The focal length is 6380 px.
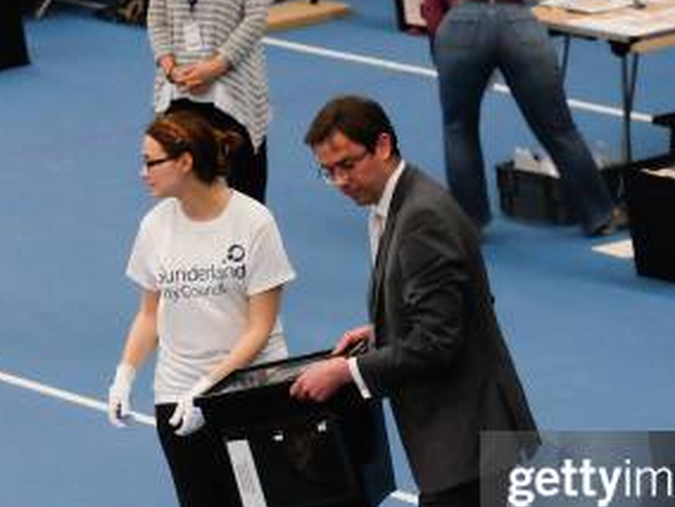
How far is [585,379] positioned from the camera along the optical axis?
25119 millimetres

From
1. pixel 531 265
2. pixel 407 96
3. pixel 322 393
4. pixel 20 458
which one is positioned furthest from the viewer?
pixel 407 96

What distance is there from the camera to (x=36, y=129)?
111 ft

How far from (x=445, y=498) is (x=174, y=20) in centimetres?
862

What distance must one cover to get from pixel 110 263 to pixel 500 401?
1257cm

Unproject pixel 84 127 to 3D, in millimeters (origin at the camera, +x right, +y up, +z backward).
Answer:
(-1339, 666, -33733)

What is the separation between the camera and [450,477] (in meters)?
16.4

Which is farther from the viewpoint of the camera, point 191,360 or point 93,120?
point 93,120

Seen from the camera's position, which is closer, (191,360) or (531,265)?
(191,360)

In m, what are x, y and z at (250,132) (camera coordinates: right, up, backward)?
(-0.34, 0.48, -25.26)

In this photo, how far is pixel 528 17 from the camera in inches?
1127

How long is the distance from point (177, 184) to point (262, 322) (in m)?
0.50

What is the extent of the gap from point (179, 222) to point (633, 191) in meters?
9.94

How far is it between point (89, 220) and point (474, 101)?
94.7 inches

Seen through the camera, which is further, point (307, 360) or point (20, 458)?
point (20, 458)

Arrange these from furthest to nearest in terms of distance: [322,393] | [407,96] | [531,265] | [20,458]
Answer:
[407,96]
[531,265]
[20,458]
[322,393]

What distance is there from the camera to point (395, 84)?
34515mm

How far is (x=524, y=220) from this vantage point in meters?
29.9

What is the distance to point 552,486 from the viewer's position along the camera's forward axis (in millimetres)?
20928

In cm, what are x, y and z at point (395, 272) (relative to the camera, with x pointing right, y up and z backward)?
(15, -5, -1634)

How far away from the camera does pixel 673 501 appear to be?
68.5ft

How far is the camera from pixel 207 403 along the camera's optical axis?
17.9 metres

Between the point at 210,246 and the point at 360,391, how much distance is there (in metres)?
1.27
